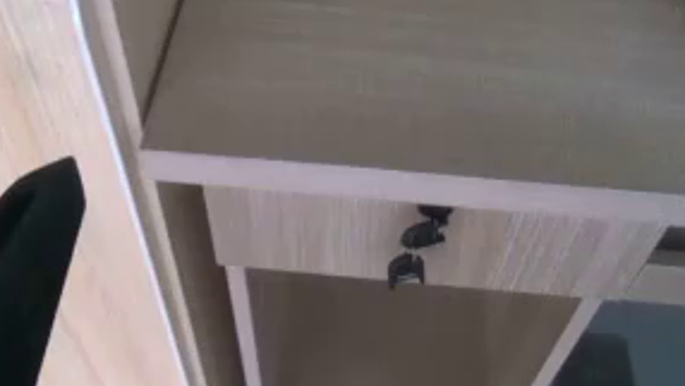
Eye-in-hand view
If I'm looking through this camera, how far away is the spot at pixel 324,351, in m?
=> 1.000
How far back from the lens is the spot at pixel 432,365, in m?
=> 0.998
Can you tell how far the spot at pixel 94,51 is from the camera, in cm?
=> 40.3
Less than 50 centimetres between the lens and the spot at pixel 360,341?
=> no
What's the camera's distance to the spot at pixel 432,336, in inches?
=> 40.2
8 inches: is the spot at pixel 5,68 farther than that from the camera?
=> yes
